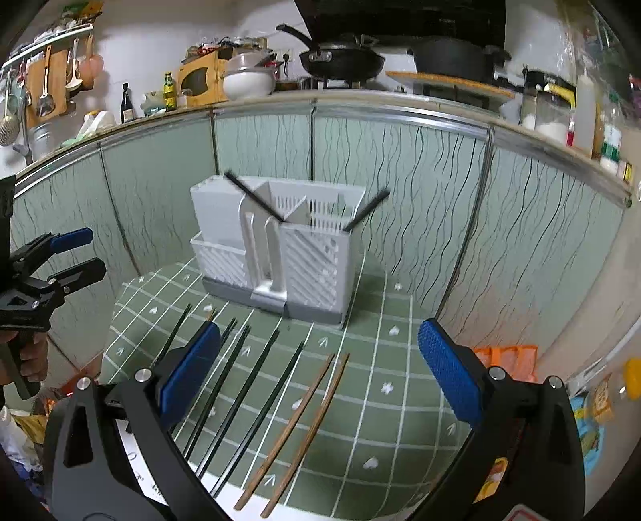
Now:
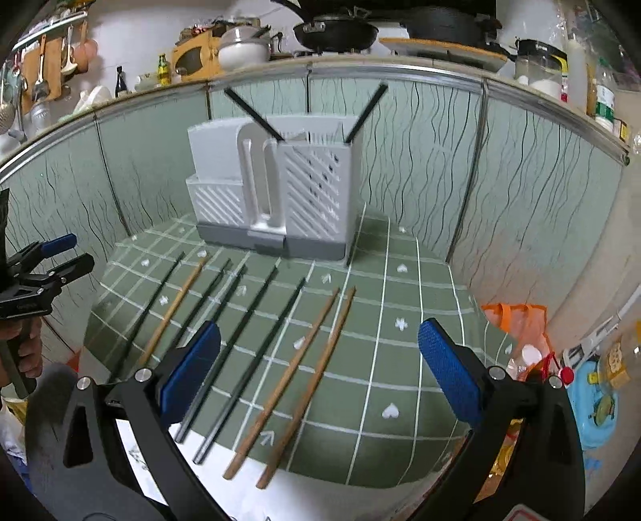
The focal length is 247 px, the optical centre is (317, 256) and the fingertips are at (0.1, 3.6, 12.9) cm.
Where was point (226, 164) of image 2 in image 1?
[230, 231]
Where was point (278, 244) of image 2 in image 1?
[279, 308]
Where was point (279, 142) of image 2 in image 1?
[280, 223]
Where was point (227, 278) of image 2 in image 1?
[233, 337]
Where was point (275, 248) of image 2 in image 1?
[277, 310]
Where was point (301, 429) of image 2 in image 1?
[297, 475]
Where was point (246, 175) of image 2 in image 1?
[249, 244]
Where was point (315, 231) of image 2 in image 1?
[313, 301]
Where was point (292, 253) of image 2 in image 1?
[292, 315]
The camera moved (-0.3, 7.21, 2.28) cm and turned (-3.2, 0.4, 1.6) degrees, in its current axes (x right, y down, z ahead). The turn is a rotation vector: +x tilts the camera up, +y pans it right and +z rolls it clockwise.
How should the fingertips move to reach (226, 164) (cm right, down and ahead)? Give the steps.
In image 1: (230, 231)
Lens distortion: too large to triangulate
Depth by eye: about 29.8 cm
Right of the camera: about -12.2 cm
Down from the camera: about -12.2 cm
Offset = (right, down, depth) - fingertips = (-12.2, -12.2, 29.8) - (0.1, 3.6, 12.9) = (-12.3, -15.8, 16.9) cm
Between the fingers? no
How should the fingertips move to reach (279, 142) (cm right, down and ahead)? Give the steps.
In image 1: (280, 223)
Lens distortion: too large to triangulate
Depth by eye: about 24.2 cm
Right of the camera: about -4.2 cm
Down from the camera: about -12.2 cm
Offset = (right, down, depth) - fingertips = (-4.2, -12.2, 24.2) - (0.1, 3.6, 12.9) = (-4.3, -15.8, 11.3) cm
Between the fingers? no
